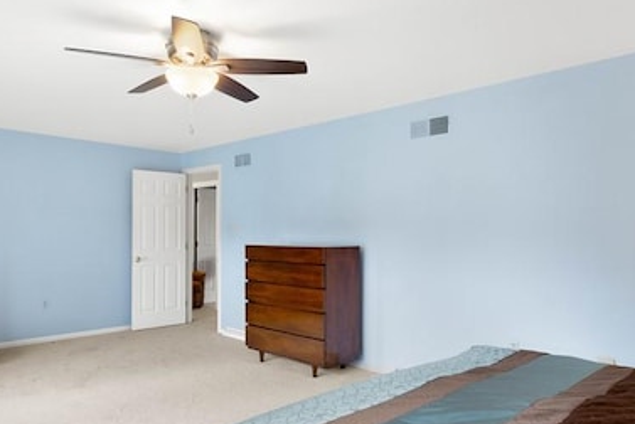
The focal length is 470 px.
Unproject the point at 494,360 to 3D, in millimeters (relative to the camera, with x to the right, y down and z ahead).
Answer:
(755, 646, 2069)

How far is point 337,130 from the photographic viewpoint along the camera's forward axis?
4560mm

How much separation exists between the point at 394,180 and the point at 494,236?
957 mm

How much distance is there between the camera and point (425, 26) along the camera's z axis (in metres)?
2.62

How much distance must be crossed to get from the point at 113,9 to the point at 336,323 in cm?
286

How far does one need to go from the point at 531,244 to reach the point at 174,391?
9.33ft

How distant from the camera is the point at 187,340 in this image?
520 centimetres

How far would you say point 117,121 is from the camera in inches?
180

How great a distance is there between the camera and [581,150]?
3.22 m

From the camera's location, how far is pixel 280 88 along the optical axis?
3.61 meters

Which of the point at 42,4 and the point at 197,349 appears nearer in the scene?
the point at 42,4

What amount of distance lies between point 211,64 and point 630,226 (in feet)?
8.77

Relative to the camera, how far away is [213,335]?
549 cm

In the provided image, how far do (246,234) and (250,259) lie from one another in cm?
85

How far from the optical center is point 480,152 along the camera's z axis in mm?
3659

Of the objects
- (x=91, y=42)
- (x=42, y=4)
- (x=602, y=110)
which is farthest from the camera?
(x=602, y=110)

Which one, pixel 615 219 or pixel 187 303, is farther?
pixel 187 303

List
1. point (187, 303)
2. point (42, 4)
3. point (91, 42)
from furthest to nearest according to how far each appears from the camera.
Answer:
point (187, 303), point (91, 42), point (42, 4)

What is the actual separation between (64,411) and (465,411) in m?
2.84

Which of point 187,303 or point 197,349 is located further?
point 187,303

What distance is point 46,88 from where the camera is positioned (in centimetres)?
349

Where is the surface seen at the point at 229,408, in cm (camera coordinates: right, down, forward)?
(-62, 138, 322)

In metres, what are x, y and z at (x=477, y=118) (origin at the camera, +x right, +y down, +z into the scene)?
(1.19, -0.70, 3.69)
